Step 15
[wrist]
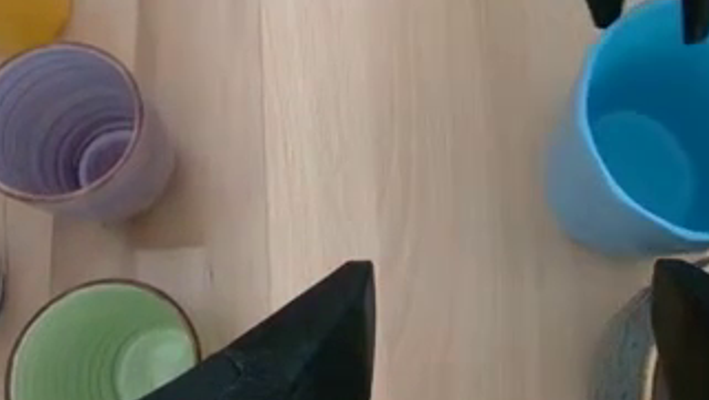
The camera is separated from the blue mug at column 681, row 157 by 31.0 cm.
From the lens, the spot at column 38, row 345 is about 36.4 cm away.
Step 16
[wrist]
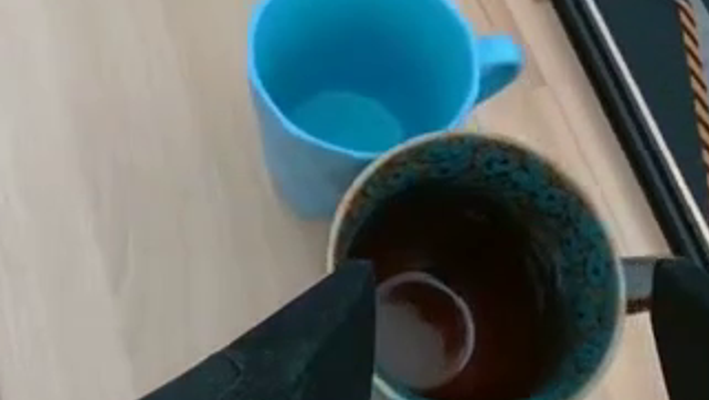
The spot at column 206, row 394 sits 6.9 cm from the camera.
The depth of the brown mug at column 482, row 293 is 31.2 cm.
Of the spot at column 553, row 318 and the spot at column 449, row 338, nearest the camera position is the spot at column 553, row 318.
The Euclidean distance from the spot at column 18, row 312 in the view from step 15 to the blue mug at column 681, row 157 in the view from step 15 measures 38.8 cm.
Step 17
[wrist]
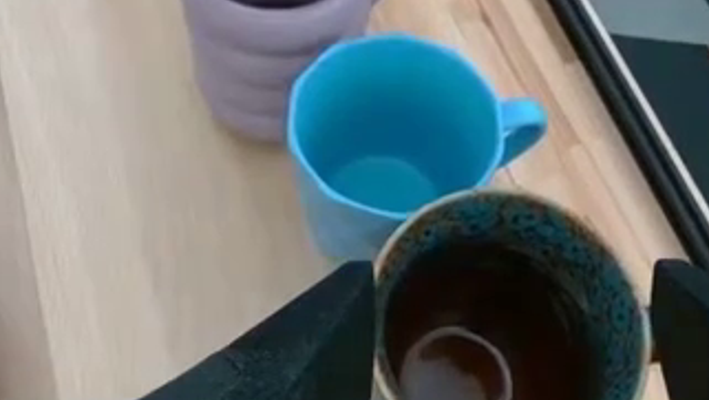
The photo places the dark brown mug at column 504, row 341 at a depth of 33.0 cm.
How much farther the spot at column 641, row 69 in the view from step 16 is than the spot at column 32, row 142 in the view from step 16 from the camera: 125.4 cm.
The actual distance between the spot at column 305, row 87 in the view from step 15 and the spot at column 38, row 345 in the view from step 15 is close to 17.6 cm.
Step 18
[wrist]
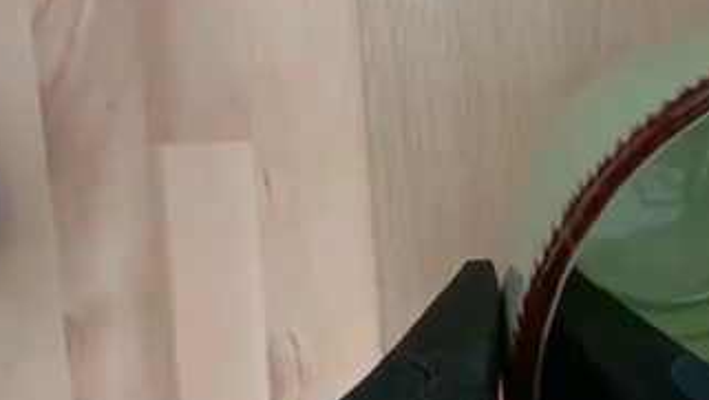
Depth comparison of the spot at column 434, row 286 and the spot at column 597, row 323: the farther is the spot at column 434, row 286.
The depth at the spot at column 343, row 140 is 33.0 cm.
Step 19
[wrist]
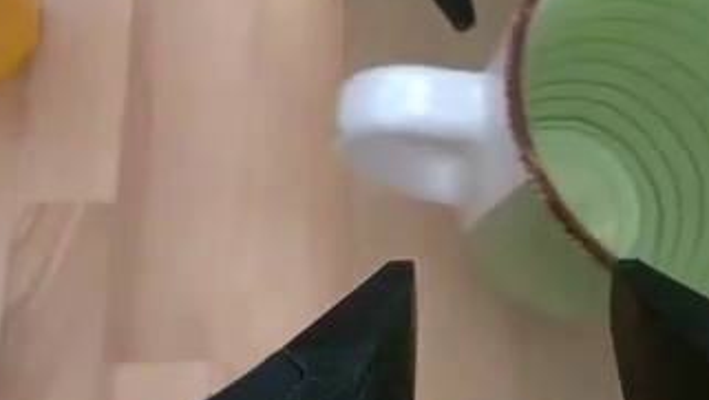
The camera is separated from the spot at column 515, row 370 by 22.5 cm.
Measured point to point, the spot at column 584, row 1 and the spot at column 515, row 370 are 12.2 cm apart.
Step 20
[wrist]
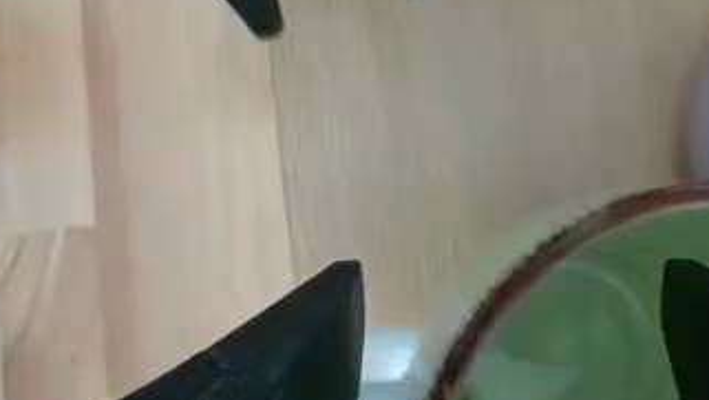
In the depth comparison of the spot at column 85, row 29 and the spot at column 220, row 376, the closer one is the spot at column 220, row 376.
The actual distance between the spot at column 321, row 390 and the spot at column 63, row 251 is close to 29.7 cm.
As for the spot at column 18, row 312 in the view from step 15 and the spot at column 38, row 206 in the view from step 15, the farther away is the spot at column 18, row 312 in the view from step 15.
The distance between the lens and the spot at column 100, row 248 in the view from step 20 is 35.1 cm.
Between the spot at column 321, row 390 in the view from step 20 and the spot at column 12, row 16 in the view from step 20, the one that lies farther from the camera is the spot at column 12, row 16 in the view from step 20.
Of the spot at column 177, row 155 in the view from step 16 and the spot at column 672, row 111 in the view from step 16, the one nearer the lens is the spot at column 177, row 155 in the view from step 16.
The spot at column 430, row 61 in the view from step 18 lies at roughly 17.7 cm from the camera.
